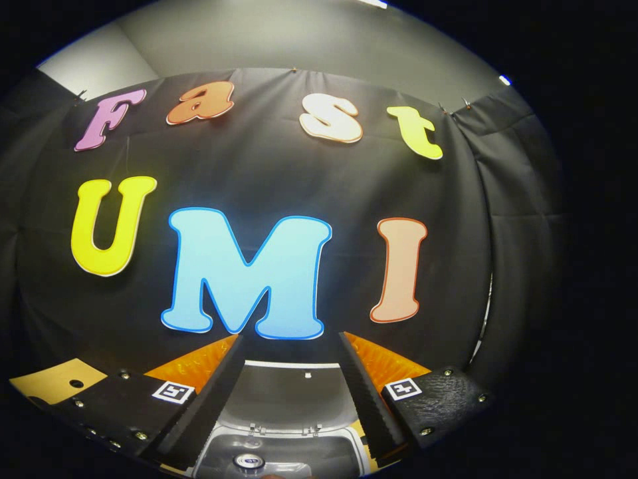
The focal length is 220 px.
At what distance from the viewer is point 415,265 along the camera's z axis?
1.671ft

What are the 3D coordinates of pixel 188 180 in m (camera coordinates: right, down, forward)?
(-0.289, -0.155, 0.394)

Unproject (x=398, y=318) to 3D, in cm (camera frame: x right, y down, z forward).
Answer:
(20.9, 22.4, 48.3)

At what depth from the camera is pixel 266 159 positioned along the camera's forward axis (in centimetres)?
44.8

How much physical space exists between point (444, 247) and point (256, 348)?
578mm

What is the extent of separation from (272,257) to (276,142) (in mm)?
315

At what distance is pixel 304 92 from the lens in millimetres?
529

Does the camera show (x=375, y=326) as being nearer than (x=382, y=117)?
Yes

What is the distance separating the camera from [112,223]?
321mm

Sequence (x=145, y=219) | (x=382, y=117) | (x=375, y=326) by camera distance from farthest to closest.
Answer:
1. (x=382, y=117)
2. (x=375, y=326)
3. (x=145, y=219)

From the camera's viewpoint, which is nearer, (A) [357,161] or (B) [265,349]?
(B) [265,349]

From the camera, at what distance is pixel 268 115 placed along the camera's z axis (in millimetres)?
475

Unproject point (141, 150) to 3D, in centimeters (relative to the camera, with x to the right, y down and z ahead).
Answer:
(-45.2, -27.7, 36.0)

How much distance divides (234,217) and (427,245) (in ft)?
1.616

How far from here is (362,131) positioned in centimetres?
53.6

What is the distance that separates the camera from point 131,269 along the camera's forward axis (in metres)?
0.329

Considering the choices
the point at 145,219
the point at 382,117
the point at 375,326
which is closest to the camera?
the point at 145,219

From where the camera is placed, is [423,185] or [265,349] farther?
[423,185]

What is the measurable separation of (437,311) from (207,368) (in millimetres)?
617

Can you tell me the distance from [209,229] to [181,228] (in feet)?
0.212

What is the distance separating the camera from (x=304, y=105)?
509 millimetres

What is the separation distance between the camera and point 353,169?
1.636 feet

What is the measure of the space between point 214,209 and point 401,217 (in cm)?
44.3
